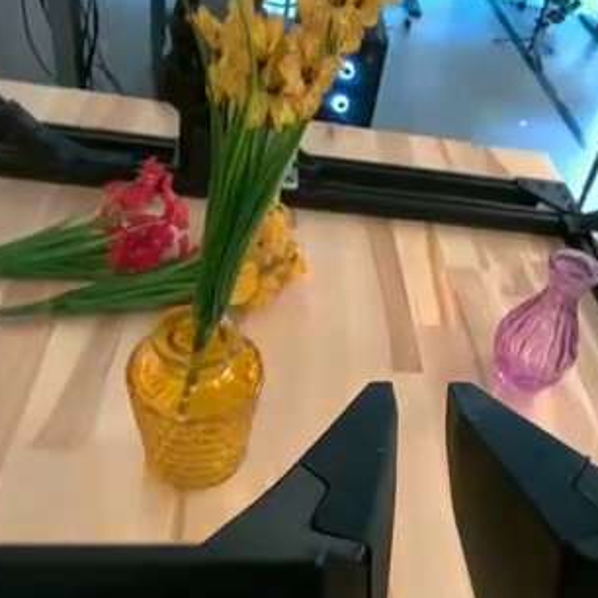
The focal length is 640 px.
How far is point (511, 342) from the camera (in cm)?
45.8
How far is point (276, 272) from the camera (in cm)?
49.1
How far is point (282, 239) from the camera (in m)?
0.494
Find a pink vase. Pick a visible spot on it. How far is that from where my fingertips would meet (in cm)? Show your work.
Where the fingertips would meet: pixel (435, 413), depth ≈ 10.9 cm
Pink vase: pixel (536, 335), depth ≈ 44.8 cm
Forward = object depth − fingertip depth = 44.8 − 10.9 = 33.9 cm
Right of the fingertips ≈ 10.4 cm
Down from the fingertips ≈ 0.2 cm
Distance = √(forward² + right² + down²) = √(33.9² + 10.4² + 0.2²) = 35.5 cm
